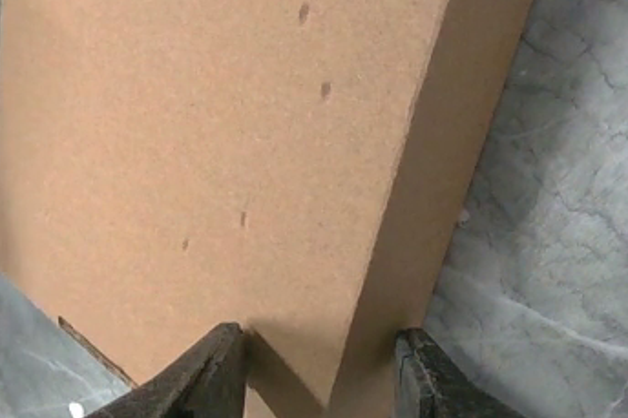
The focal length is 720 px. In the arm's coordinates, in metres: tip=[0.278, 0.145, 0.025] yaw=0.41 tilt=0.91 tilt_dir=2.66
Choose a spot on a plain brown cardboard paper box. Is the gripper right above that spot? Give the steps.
Plain brown cardboard paper box: at (265, 15)
Going straight down, the gripper lands at: (334, 333)
Gap right in the picture ≈ -0.005 m
Gap up in the picture ≈ 0.062 m
Picture right, in the arm's axes = (cos(yaw), sin(yaw)) = (cos(0.41), sin(0.41)) = (0.917, 0.399)
Picture up, in the arm's axes = (-sin(yaw), cos(yaw)) = (-0.399, 0.917)
Move = gap right · picture right + gap up · picture up = -0.005 · (0.917, 0.399) + 0.062 · (-0.399, 0.917) = (-0.029, 0.055) m
Target = tip + move = (0.278, 0.145) + (-0.029, 0.055) = (0.249, 0.200) m
Length of the move = √((-0.029)² + 0.055²) = 0.062 m
Lined up (within 0.02 m)? 0.062 ≥ 0.02, so no
